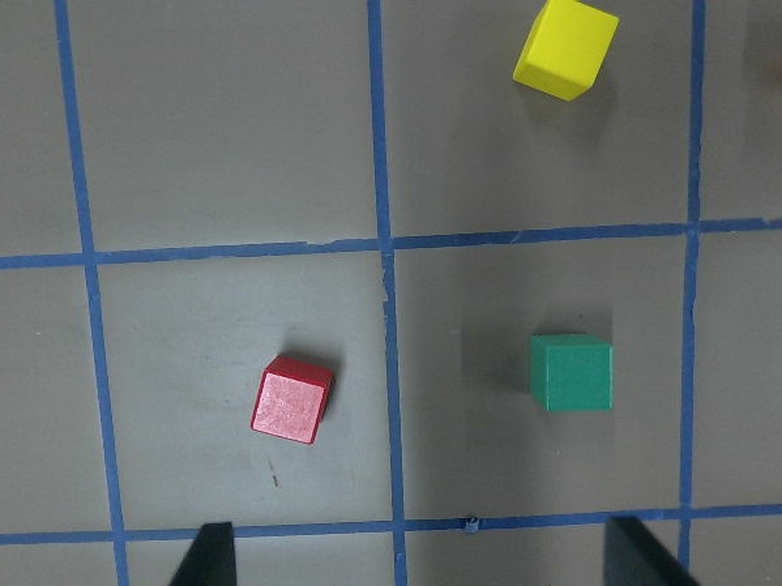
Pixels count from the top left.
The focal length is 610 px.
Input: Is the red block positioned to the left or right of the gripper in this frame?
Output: Left
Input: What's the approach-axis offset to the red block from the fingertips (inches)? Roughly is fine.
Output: 11 inches
